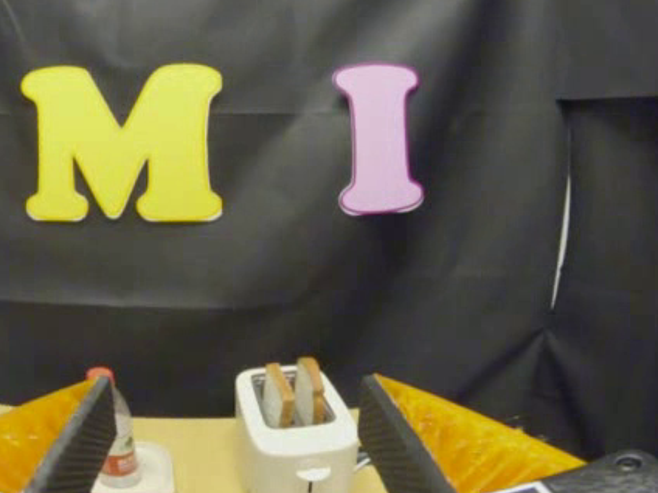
**Question:** Camera distance of the white coaster at x=145, y=476? [inches]
**Answer:** 23.6 inches

**Question:** How far does the camera sit from the white toaster at x=295, y=464? [inches]
**Answer:** 19.6 inches

**Question:** quick check: the point at x=151, y=67 or the point at x=543, y=258 closer to cam?
**Answer:** the point at x=151, y=67

**Question:** distance camera the point at x=140, y=134
[inches]
**Answer:** 30.7 inches

